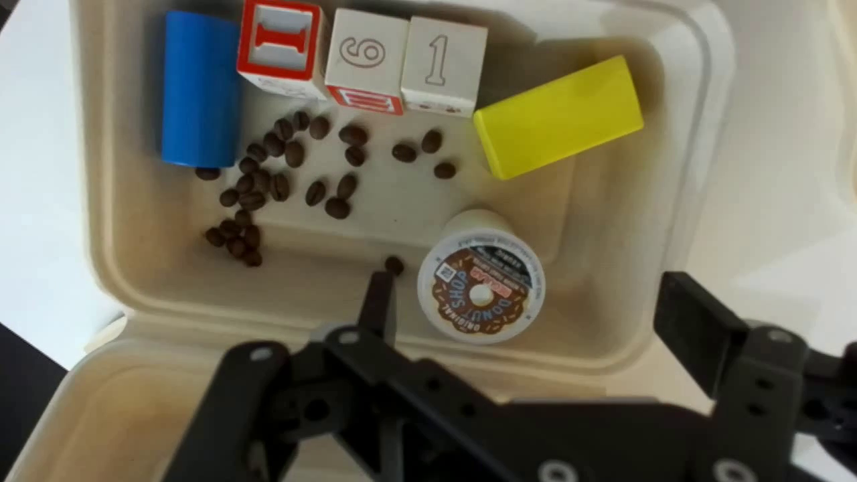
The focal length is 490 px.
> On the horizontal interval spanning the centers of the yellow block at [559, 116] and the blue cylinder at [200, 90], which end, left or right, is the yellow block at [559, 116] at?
Right.
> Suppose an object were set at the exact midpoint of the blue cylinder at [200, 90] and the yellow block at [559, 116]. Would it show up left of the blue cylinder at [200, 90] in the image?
No.
